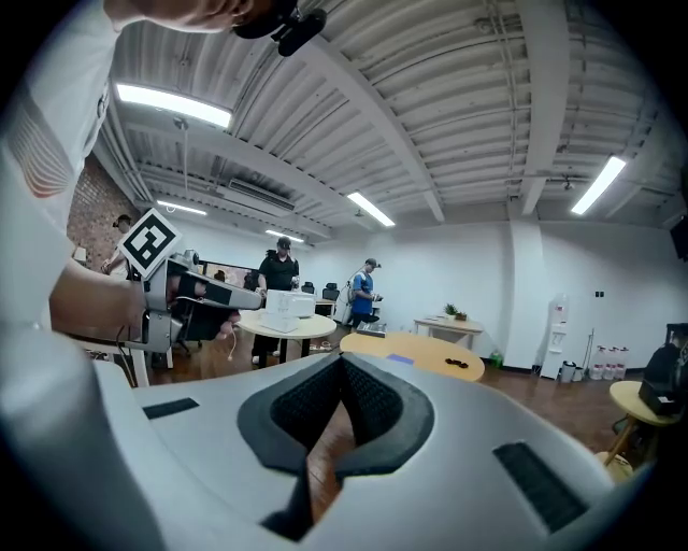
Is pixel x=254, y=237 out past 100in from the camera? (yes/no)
yes
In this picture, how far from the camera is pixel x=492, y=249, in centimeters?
That's 234.5cm.
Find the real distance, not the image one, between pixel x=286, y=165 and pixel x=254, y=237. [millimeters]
That's roughly 3573mm.
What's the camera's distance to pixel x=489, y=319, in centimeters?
About 225.8cm.
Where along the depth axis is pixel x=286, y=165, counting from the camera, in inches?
88.5in from the camera.
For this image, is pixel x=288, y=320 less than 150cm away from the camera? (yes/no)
yes
